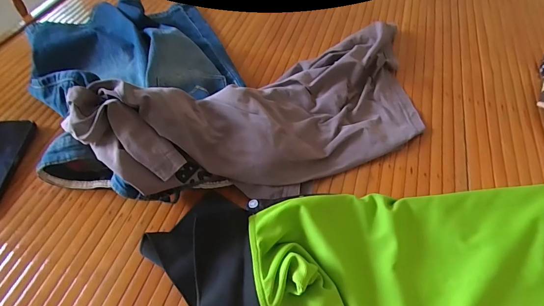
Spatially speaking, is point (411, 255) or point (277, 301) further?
point (411, 255)

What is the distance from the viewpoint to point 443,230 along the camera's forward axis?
1.322 ft

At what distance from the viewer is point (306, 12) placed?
0.72 metres

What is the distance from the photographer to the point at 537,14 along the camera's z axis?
72.2 centimetres

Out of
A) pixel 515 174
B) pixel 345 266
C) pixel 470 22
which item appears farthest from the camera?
pixel 470 22

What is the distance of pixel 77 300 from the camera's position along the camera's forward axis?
0.37m

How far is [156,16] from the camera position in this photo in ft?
2.30

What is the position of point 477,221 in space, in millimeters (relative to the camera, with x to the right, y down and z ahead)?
(257, 86, 405)

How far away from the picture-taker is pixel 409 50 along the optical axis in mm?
640

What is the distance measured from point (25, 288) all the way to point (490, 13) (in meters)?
0.97

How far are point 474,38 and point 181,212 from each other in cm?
66.0

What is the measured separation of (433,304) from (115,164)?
0.39 meters

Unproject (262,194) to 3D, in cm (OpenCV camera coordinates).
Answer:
(-1.2, 5.6, 43.4)

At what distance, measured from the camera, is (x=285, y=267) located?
0.35 metres

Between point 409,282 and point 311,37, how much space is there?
1.624 ft

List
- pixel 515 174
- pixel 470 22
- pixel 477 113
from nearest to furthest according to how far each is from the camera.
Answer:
pixel 515 174 < pixel 477 113 < pixel 470 22

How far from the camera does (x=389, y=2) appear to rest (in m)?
0.74

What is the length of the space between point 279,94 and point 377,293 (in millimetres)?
310

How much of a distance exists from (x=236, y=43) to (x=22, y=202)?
0.45 m

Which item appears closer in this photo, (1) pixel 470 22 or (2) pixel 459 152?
(2) pixel 459 152

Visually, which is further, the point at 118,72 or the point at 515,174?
the point at 118,72

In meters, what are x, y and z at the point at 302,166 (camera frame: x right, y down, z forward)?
(0.042, 0.019, 0.449)

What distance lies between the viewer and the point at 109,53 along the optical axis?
1.915 feet
